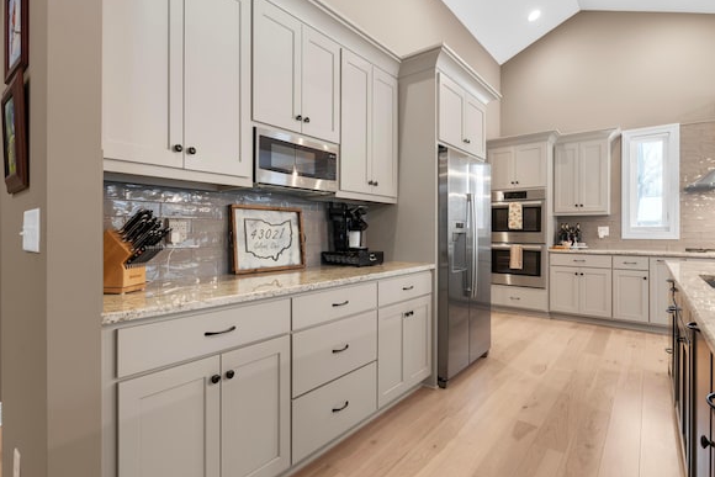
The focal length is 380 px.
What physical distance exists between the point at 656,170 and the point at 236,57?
5.36 m

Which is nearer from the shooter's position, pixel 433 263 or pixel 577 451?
pixel 577 451

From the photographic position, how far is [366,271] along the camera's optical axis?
2406 millimetres

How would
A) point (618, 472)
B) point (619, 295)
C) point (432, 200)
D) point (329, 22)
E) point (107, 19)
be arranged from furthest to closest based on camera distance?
point (619, 295)
point (432, 200)
point (329, 22)
point (618, 472)
point (107, 19)

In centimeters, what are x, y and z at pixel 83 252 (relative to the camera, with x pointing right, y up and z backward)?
(-81, -4, -114)

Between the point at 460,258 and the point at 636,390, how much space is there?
163 cm

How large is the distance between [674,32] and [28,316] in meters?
6.88

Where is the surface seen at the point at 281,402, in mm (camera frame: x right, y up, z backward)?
(-339, -732, -1737)

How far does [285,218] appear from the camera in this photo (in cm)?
255

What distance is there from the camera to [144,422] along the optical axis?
4.20 ft

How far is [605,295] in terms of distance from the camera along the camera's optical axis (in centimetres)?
468

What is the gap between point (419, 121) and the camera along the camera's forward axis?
9.69 ft

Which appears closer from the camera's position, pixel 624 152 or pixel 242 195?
pixel 242 195

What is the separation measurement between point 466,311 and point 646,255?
2772mm

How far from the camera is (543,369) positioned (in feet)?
10.9

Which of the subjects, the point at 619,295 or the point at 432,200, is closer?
the point at 432,200

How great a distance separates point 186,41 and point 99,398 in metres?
1.45

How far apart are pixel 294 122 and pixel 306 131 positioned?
0.10 meters

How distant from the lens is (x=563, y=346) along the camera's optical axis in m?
3.95

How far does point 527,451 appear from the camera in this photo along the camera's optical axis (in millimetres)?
2123

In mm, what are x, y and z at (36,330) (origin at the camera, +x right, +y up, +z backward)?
(-975, -280, -1179)

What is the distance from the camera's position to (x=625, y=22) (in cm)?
514

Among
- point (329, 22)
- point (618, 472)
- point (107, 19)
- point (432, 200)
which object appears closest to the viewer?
point (107, 19)
